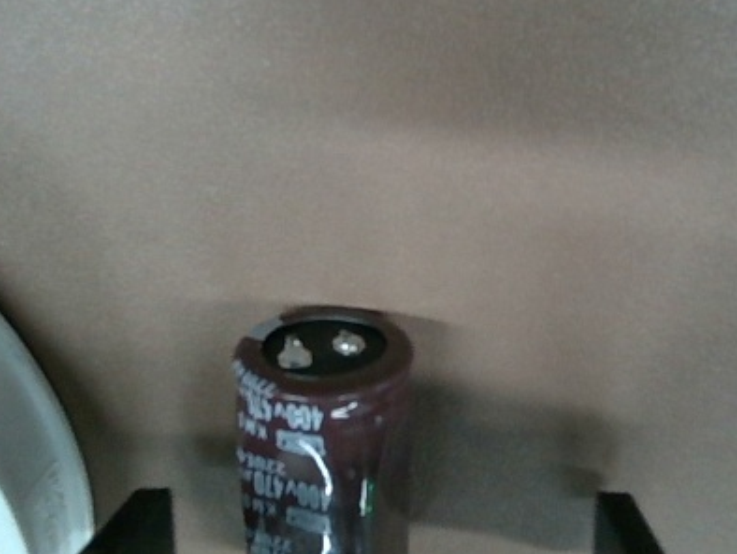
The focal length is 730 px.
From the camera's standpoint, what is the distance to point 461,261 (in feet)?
0.426

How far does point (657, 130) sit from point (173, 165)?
0.083 metres

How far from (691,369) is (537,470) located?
0.037 meters

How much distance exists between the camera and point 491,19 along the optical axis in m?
0.112

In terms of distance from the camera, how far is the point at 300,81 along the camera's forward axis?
12.0 centimetres

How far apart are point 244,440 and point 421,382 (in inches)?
1.44

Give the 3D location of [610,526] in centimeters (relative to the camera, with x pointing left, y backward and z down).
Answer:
(-4.6, -13.5, 4.7)

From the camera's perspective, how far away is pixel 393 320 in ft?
0.448

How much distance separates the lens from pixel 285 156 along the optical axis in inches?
4.96

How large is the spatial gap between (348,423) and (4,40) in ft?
0.280

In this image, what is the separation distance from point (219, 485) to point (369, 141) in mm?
82

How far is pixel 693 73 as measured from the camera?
0.111 m

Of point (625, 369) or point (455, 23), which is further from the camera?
point (625, 369)

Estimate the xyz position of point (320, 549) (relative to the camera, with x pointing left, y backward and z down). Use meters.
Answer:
(0.008, -0.125, 0.046)

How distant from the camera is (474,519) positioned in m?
0.154

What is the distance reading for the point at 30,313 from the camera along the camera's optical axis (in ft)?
0.480

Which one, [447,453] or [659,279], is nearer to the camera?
[659,279]

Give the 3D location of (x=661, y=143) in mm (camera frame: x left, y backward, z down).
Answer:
(-49, -116, -22)

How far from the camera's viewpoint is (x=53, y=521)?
14.8 centimetres

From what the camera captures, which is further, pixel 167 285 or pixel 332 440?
pixel 167 285

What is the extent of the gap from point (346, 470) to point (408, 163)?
5.2 centimetres
